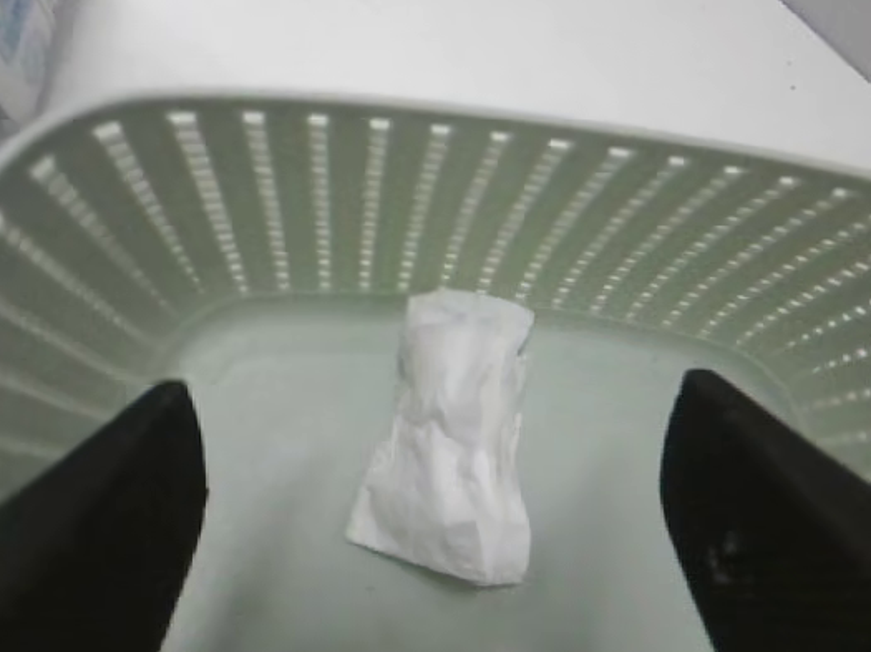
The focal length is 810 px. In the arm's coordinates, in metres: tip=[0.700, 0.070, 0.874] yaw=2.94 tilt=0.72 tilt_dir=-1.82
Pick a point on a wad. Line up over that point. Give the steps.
Wad: pixel (430, 403)
Where the gripper would land: (424, 473)
Gap right in the image ≈ 0.002 m
Gap up in the image ≈ 0.016 m
Image right, in the arm's axes = (cos(yaw), sin(yaw)) = (cos(2.94), sin(2.94)) = (-0.980, 0.200)
Image up, in the arm's axes = (-sin(yaw), cos(yaw)) = (-0.200, -0.980)
Move = gap right × image right + gap up × image up = 0.002 × (-0.980, 0.200) + 0.016 × (-0.200, -0.980) = (-0.005, -0.015) m
New position = tip + move = (0.700, 0.070) + (-0.005, -0.015) = (0.695, 0.055) m
Length of the move = √((-0.005)² + (-0.015)²) = 0.016 m
Lined up already (within 0.02 m)? 0.016 < 0.02, so yes
